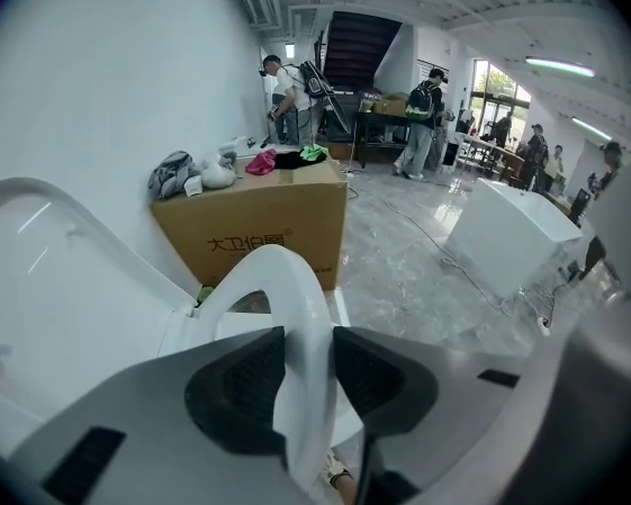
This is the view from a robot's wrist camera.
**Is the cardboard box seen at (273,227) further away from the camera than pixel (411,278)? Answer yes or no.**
No

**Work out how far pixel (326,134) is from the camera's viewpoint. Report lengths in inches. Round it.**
Somewhere near 119 in.

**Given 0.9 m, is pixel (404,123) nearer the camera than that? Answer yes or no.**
No

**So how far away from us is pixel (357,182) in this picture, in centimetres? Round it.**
About 225 cm.

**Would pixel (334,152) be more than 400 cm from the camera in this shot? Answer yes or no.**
No

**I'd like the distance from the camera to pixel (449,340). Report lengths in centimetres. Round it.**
About 78 cm from the camera.

